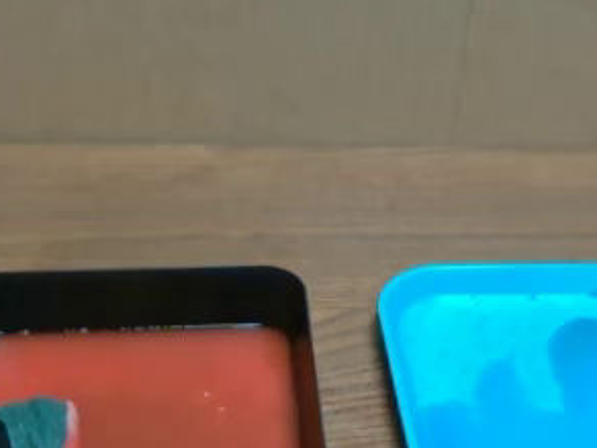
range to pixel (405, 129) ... 0.627 m
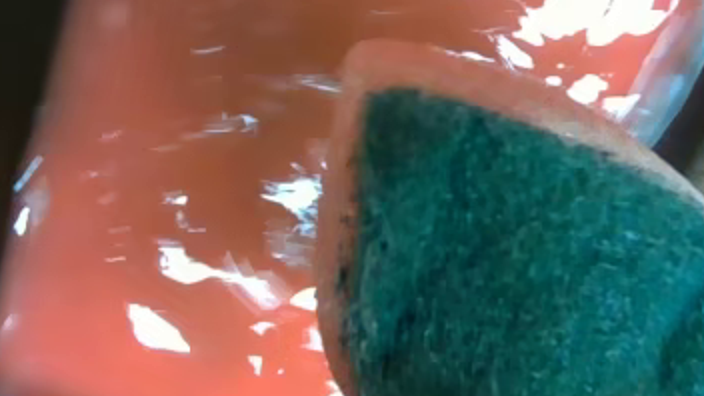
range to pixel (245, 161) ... 0.206 m
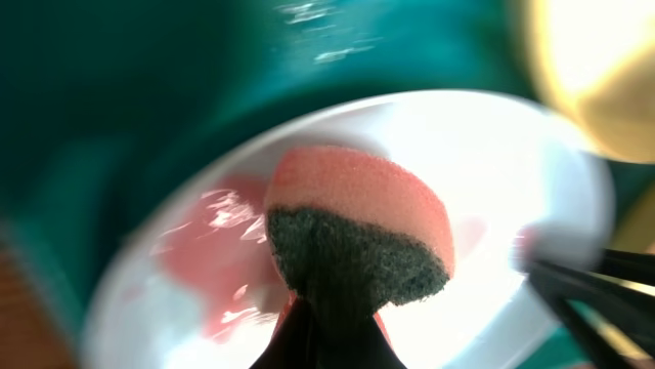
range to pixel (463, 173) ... 0.118 m
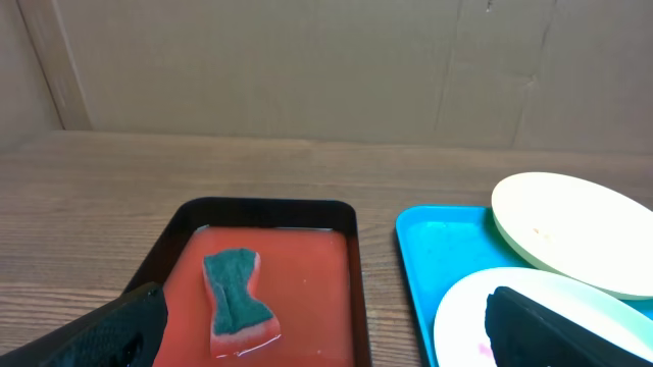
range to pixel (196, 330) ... 0.263 m
